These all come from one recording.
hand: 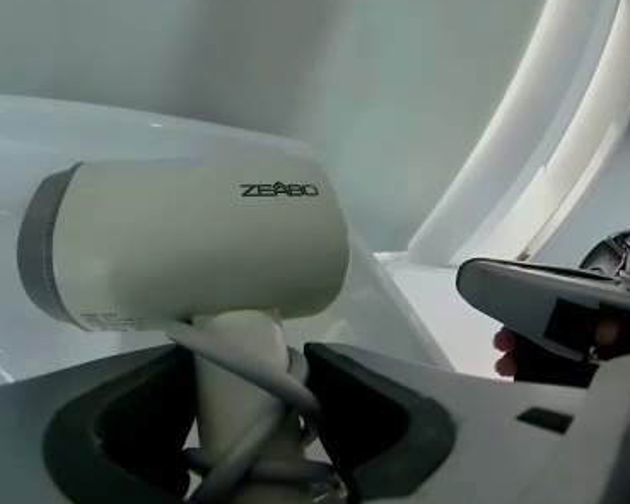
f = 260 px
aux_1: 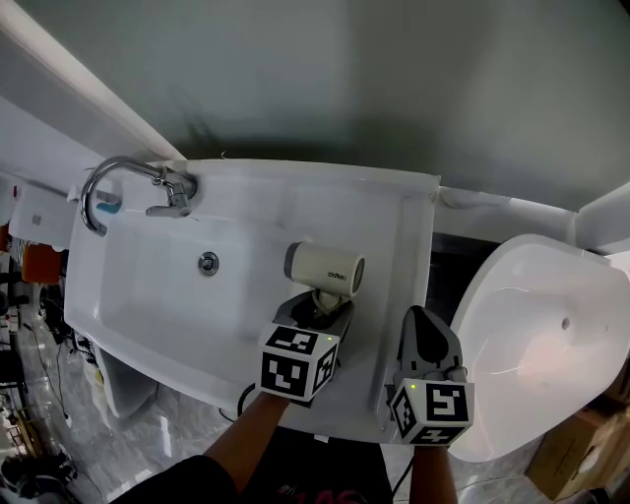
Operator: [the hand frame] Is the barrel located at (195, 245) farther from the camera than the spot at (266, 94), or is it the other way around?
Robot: The spot at (266, 94)
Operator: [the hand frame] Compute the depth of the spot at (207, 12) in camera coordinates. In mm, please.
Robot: 238 millimeters
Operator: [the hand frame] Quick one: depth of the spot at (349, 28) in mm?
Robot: 351 millimeters
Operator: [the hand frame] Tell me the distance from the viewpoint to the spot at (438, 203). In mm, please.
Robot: 981 millimeters
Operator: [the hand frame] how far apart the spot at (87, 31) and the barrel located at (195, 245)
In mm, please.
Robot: 380 millimeters
